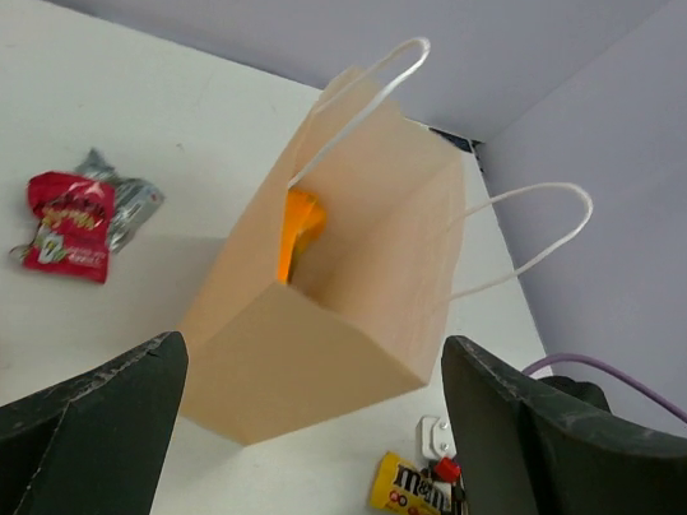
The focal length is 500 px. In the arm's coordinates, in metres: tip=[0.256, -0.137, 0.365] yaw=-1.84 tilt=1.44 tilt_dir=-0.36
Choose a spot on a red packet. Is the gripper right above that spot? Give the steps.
Red packet: pixel (69, 223)
Going straight down, the gripper lands at: (80, 490)
Offset right in the picture ≈ -0.069 m
Offset up in the picture ≈ 0.226 m
Picture right, in the arm's axes = (cos(yaw), sin(yaw)) = (cos(-1.84), sin(-1.84)) = (-0.266, -0.964)
Picture up, in the arm's axes = (-sin(yaw), cos(yaw)) = (0.964, -0.266)
Move = offset right × picture right + offset up × picture up = -0.069 × (-0.266, -0.964) + 0.226 × (0.964, -0.266) = (0.236, 0.006) m
Goal = tip + move = (0.256, -0.137) + (0.236, 0.006) = (0.492, -0.131) m
Distance to move = √(0.236² + 0.006²) = 0.236 m
Lined up (within 0.02 m)? 0.236 ≥ 0.02, so no
